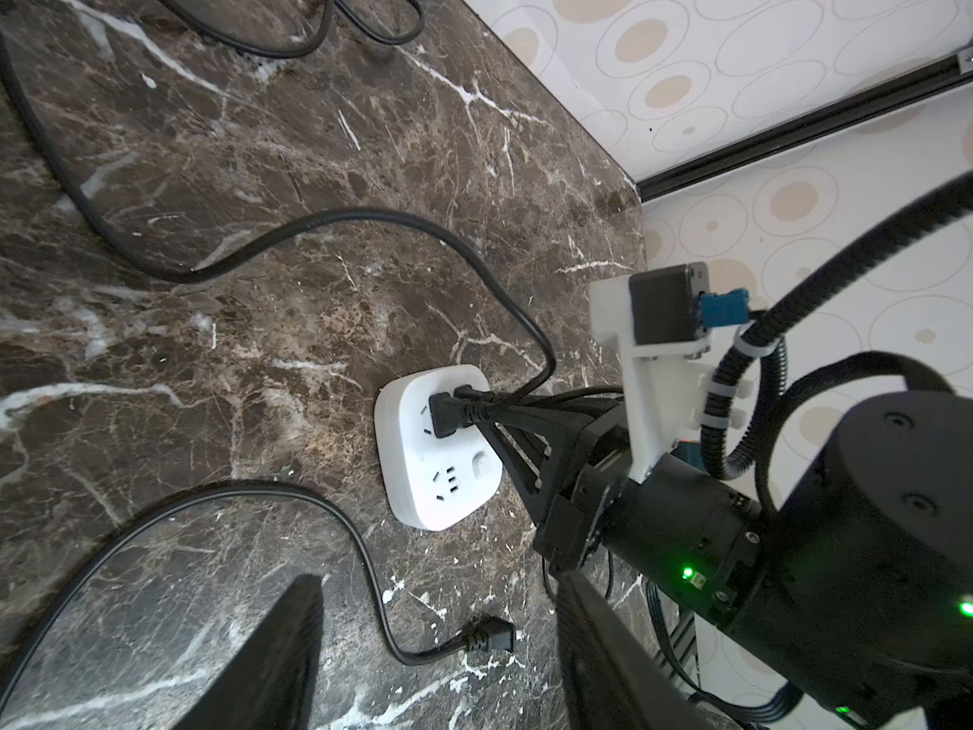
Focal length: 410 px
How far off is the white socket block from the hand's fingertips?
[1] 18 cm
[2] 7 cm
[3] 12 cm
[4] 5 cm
1
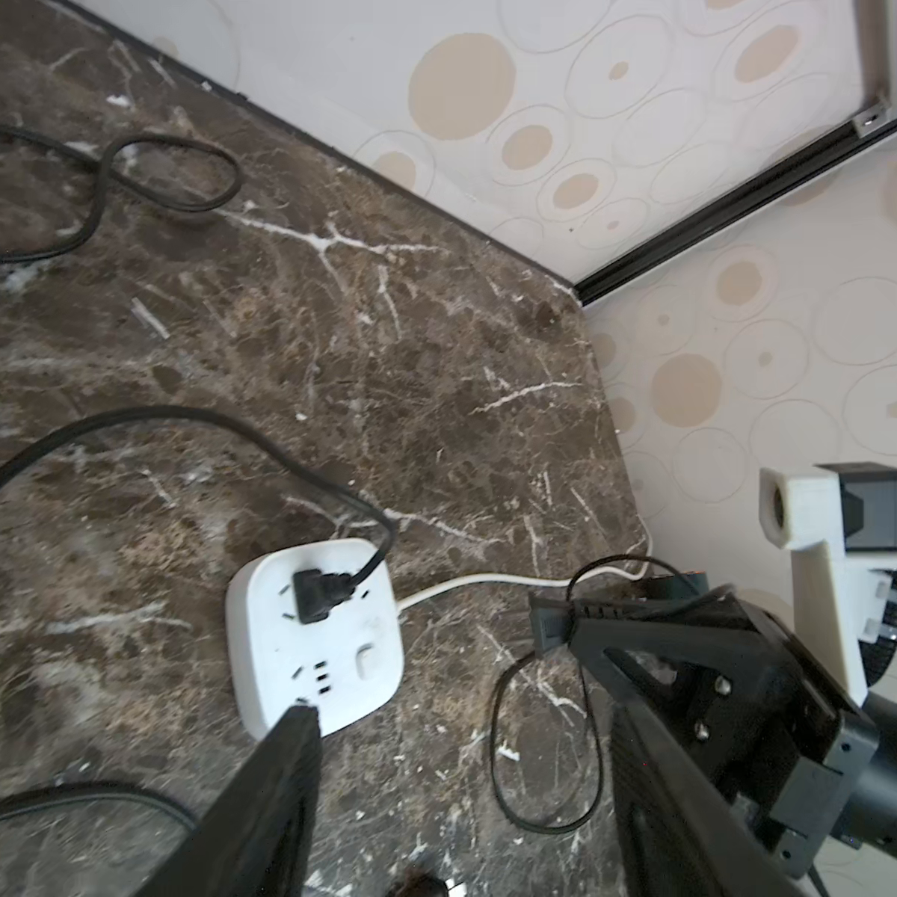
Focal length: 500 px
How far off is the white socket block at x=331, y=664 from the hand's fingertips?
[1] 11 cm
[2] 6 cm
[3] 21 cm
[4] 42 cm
3
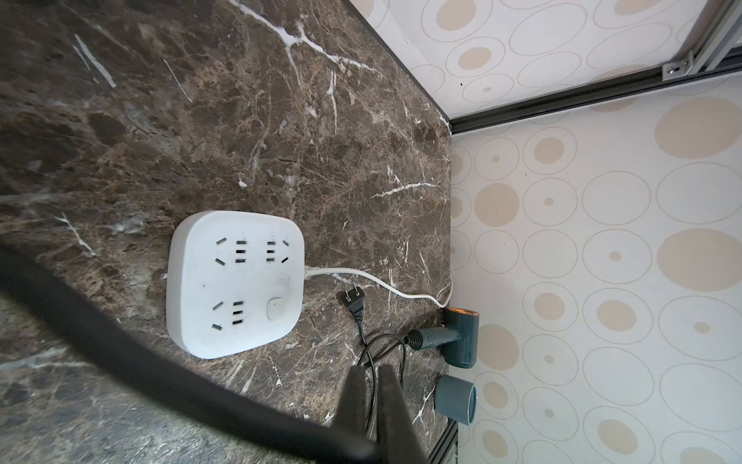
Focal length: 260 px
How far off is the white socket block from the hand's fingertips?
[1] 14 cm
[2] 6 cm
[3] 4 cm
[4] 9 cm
1
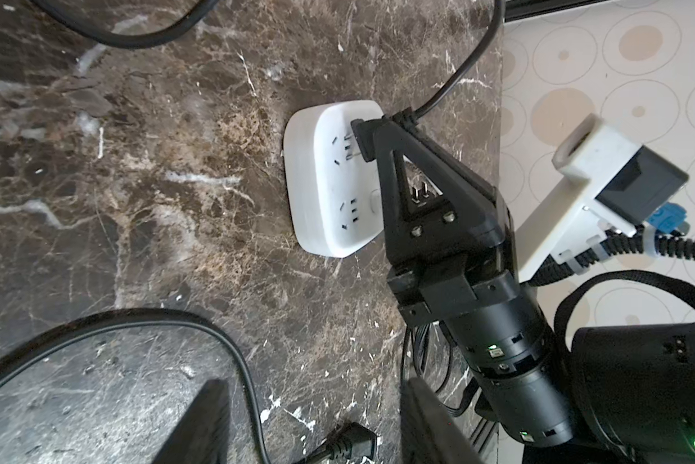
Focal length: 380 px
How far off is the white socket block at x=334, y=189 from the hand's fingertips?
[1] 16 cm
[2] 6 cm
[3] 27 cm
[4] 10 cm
1
